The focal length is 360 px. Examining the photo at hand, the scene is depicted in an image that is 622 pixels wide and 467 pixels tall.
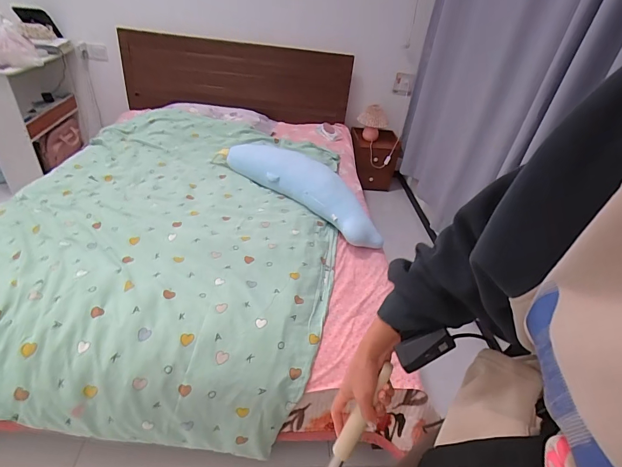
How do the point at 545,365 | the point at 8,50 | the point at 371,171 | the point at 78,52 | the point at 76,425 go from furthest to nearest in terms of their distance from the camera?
the point at 371,171 > the point at 78,52 > the point at 8,50 > the point at 76,425 > the point at 545,365

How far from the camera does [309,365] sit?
3.348ft

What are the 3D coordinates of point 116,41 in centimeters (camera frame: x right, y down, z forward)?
(-114.2, -112.6, 211.8)

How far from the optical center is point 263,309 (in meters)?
1.086

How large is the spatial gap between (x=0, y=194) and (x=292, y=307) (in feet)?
6.965

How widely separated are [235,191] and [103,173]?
1.901 feet

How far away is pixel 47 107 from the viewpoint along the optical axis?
6.911 feet

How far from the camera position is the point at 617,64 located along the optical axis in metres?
1.009

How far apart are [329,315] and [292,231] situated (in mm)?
401

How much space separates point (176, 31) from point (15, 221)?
4.685 feet

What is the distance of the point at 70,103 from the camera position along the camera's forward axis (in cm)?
218.9

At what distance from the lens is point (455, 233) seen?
412mm

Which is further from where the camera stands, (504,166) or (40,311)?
(504,166)

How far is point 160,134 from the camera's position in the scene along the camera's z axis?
1867mm

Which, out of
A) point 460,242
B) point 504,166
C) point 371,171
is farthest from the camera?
point 371,171

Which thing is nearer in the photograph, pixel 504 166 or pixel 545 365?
pixel 545 365

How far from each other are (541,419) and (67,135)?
2622 millimetres

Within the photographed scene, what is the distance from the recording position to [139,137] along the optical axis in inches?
72.13

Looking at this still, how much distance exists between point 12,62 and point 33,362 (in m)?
1.659

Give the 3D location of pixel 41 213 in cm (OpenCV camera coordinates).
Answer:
(-98.3, -7.2, 131.9)

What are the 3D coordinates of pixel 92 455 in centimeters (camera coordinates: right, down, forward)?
(-66.9, 68.0, 110.8)

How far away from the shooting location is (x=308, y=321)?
110.5 cm

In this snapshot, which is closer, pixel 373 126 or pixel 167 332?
pixel 167 332
